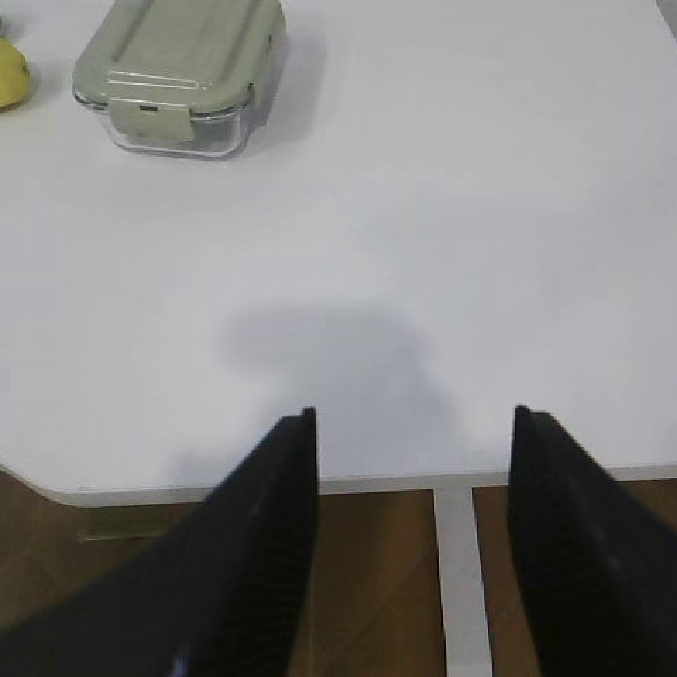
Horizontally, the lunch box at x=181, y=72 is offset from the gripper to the left.
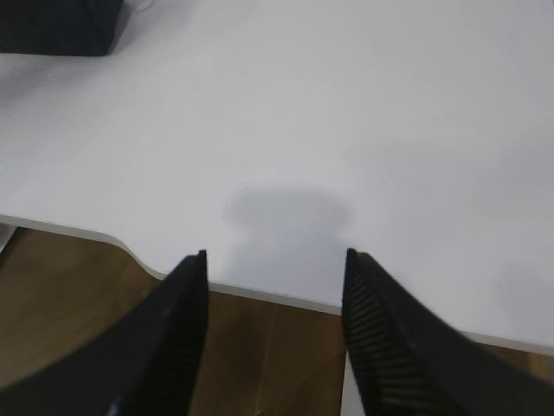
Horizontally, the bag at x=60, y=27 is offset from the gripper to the left.
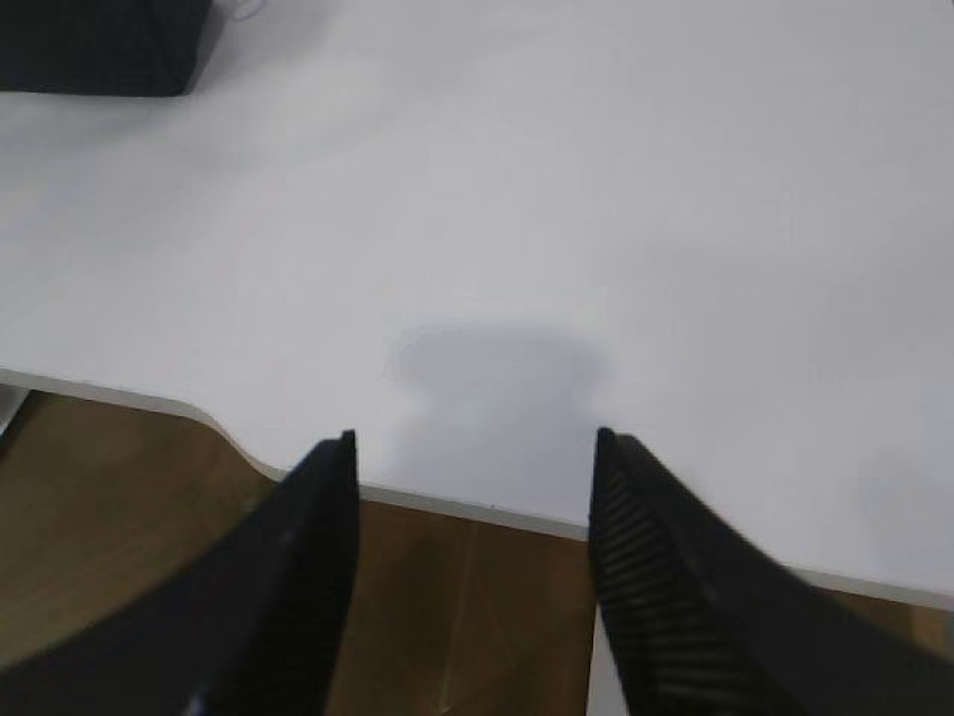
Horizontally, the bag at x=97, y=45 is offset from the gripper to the left.
